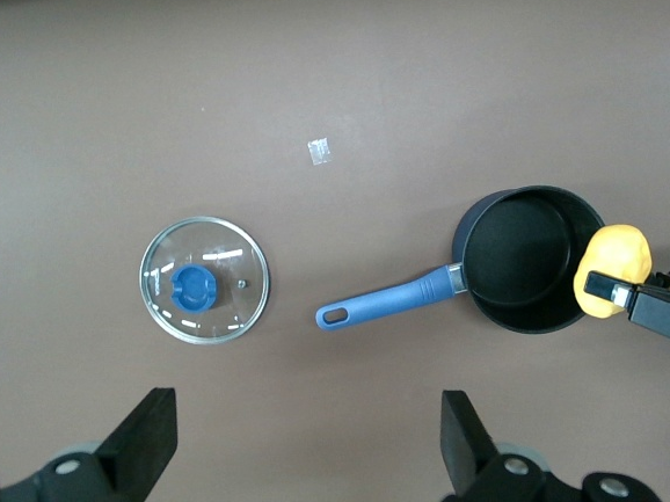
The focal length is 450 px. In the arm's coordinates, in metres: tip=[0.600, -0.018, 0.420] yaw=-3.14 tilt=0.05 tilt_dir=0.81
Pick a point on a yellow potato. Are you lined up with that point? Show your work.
Yellow potato: at (618, 252)
Going straight down, the gripper lands at: (344, 234)
Gap right in the picture ≈ 0.251 m
Gap up in the picture ≈ 0.007 m (measured in the arm's xy plane; from this camera angle, the point appears below the landing spot)
Picture right, in the arm's axes = (cos(yaw), sin(yaw)) = (cos(-3.14), sin(-3.14)) = (-1.000, -0.002)
Picture up, in the arm's axes = (-sin(yaw), cos(yaw)) = (0.002, -1.000)
Move = gap right × picture right + gap up × picture up = 0.251 × (-1.000, -0.002) + 0.007 × (0.002, -1.000) = (-0.251, -0.008) m
Target = tip + move = (0.600, -0.018) + (-0.251, -0.008) = (0.349, -0.026) m
Distance to move = √((-0.251)² + (-0.008)²) = 0.251 m
Lined up (within 0.02 m)? 0.251 ≥ 0.02, so no
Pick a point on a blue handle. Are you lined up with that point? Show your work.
Blue handle: at (432, 288)
Going straight down, the gripper lands at: (344, 234)
Gap right in the picture ≈ 0.101 m
Gap up in the picture ≈ -0.049 m
Picture right, in the arm's axes = (cos(yaw), sin(yaw)) = (cos(-3.14), sin(-3.14)) = (-1.000, -0.002)
Picture up, in the arm's axes = (-sin(yaw), cos(yaw)) = (0.002, -1.000)
Move = gap right × picture right + gap up × picture up = 0.101 × (-1.000, -0.002) + (-0.049) × (0.002, -1.000) = (-0.101, 0.049) m
Target = tip + move = (0.600, -0.018) + (-0.101, 0.049) = (0.499, 0.031) m
Distance to move = √((-0.101)² + 0.049²) = 0.112 m
Lined up (within 0.02 m)? 0.112 ≥ 0.02, so no
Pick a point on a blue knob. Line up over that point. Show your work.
Blue knob: at (195, 286)
Going straight down, the gripper lands at: (344, 234)
Gap right in the picture ≈ -0.183 m
Gap up in the picture ≈ -0.055 m
Picture right, in the arm's axes = (cos(yaw), sin(yaw)) = (cos(-3.14), sin(-3.14)) = (-1.000, -0.002)
Picture up, in the arm's axes = (-sin(yaw), cos(yaw)) = (0.002, -1.000)
Move = gap right × picture right + gap up × picture up = -0.183 × (-1.000, -0.002) + (-0.055) × (0.002, -1.000) = (0.183, 0.055) m
Target = tip + move = (0.600, -0.018) + (0.183, 0.055) = (0.783, 0.037) m
Distance to move = √(0.183² + 0.055²) = 0.191 m
Already lined up (within 0.02 m)? 0.191 ≥ 0.02, so no
